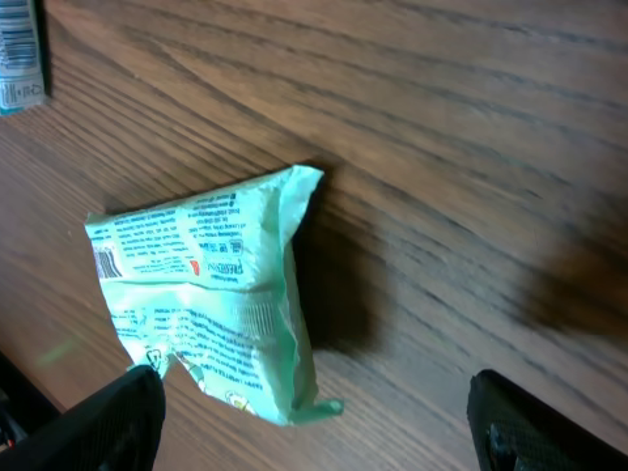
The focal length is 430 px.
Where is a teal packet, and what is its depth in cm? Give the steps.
Pixel: (194, 255)
Edges: (202, 195), (255, 415)
Size in the image = √((255 − 202)² + (415 − 195)²) = 226 px
Physical size ≈ 6.7 cm
Distance = focal length × physical size ÷ size in the image = 430 × 6.7 ÷ 226 = 12.7 cm
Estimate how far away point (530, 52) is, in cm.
8.1
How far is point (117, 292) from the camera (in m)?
0.166
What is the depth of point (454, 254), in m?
0.107
